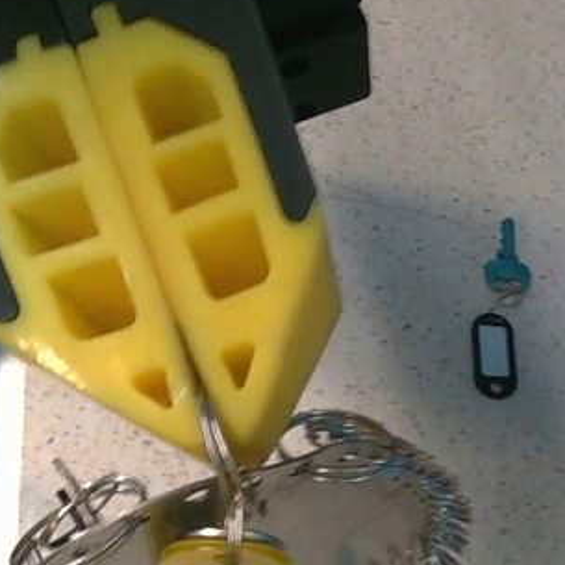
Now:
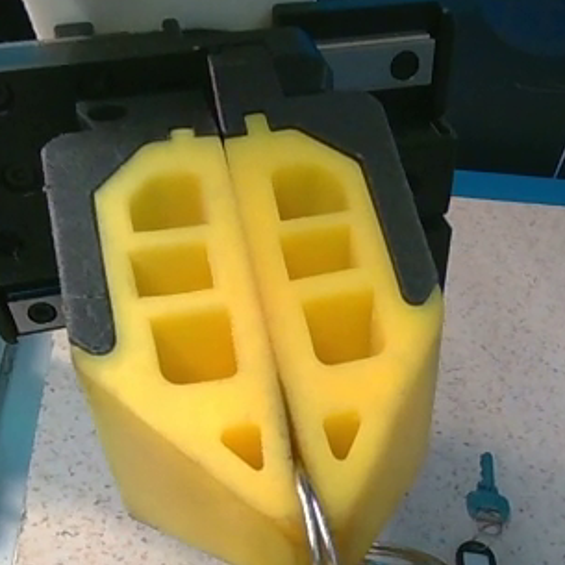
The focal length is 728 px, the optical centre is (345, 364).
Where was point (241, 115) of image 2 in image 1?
moved
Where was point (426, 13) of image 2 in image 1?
moved
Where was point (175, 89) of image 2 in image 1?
moved
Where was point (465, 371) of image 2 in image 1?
[487, 128]
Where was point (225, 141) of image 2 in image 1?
moved
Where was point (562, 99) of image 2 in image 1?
out of view
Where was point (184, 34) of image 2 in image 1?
out of view
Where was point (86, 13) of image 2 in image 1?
out of view
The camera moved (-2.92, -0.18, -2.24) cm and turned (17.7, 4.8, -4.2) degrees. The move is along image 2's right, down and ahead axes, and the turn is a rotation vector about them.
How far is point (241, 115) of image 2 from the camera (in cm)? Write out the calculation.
Same point in image 1: it moved, so can't triangulate
Estimated depth ≈ 11.2 cm
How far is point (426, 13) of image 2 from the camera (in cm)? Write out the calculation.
Same point in image 1: it moved, so can't triangulate
Estimated depth ≈ 14.0 cm
